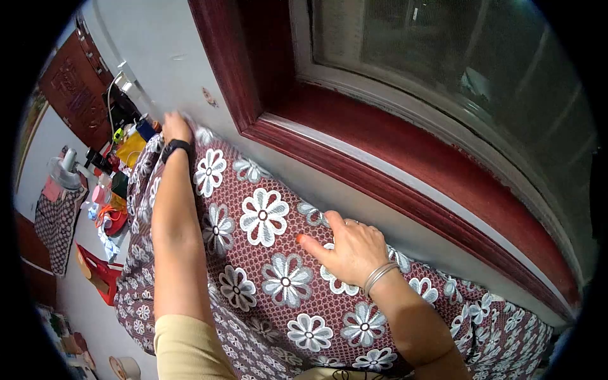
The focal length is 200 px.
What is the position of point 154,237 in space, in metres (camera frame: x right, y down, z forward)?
(-0.204, 0.055, 0.191)

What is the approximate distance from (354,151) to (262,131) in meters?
0.127

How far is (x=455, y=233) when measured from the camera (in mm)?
185

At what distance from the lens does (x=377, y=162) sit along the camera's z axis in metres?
0.191

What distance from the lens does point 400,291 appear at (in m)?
0.210

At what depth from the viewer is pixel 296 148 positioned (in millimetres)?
236

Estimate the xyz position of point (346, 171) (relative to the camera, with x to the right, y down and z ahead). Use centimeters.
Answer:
(4.2, -2.8, 22.0)

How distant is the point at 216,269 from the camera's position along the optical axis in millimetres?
295

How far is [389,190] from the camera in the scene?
0.199 meters

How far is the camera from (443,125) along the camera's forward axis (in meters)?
0.184

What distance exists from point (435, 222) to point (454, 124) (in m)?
0.121

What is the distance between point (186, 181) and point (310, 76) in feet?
0.850

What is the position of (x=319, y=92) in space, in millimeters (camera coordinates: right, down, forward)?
(14, -151, 253)

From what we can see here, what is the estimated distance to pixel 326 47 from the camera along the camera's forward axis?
0.634 ft

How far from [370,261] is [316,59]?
0.272 metres

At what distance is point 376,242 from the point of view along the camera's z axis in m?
0.257
